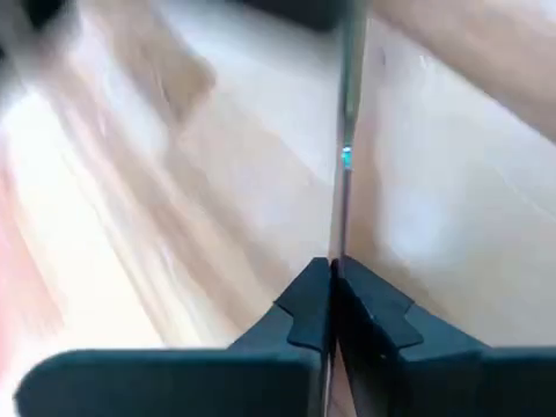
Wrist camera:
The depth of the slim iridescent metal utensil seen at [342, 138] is 11.2cm.
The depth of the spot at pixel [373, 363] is 6.7cm.
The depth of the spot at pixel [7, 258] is 20.6cm.
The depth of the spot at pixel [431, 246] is 9.6cm.
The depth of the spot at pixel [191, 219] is 14.0cm.
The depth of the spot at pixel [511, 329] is 8.6cm.
